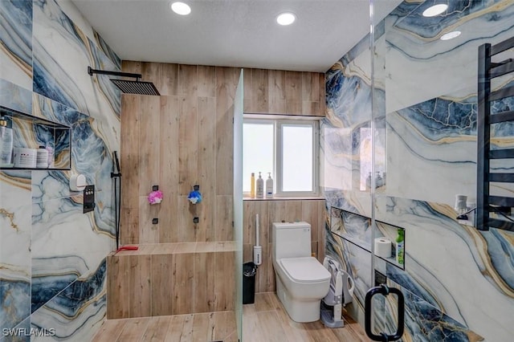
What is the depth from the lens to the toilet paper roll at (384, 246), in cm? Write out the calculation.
Edge pixels: (384, 237), (384, 258)
Actual size parallel to the image plane ~ 13.6 cm
Apparent size = 258 - 237 = 21 px
Focal length ~ 240 px
Depth = focal length * actual size / apparent size = 240 * 13.6 / 21 = 155.4 cm
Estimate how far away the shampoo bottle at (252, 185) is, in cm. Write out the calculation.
Edge pixels: (253, 172), (252, 198)
Actual size parallel to the image plane ~ 30.4 cm
Apparent size = sqrt((253 - 252)**2 + (198 - 172)**2) = 26 px
Depth = focal length * actual size / apparent size = 240 * 30.4 / 26 = 280.6 cm
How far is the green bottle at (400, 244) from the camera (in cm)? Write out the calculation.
Edge pixels: (399, 228), (400, 264)
Actual size parallel to the image plane ~ 22.1 cm
Apparent size = sqrt((400 - 399)**2 + (264 - 228)**2) = 36 px
Depth = focal length * actual size / apparent size = 240 * 22.1 / 36 = 147.3 cm
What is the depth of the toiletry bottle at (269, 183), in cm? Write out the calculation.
Edge pixels: (269, 172), (269, 198)
Actual size parallel to the image plane ~ 30.0 cm
Apparent size = 198 - 172 = 26 px
Depth = focal length * actual size / apparent size = 240 * 30.0 / 26 = 276.9 cm
